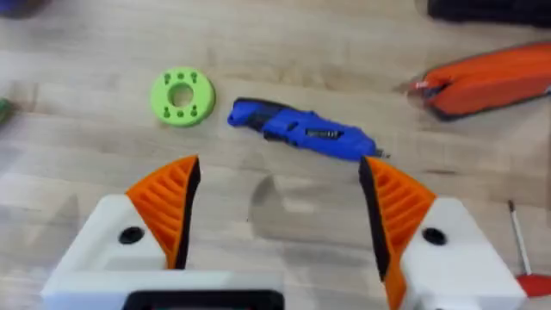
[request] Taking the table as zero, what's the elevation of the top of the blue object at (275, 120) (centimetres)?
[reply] Its top is 4 cm up.
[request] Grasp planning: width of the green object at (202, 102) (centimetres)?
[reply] 9 cm or so.
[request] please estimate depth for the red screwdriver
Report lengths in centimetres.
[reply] Roughly 41 cm from the viewpoint.
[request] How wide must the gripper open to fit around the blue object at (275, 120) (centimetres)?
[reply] 5 cm, roughly.
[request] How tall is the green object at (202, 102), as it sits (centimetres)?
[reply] It's 2 cm tall.
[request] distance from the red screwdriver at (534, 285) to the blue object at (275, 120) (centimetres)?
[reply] About 40 cm apart.
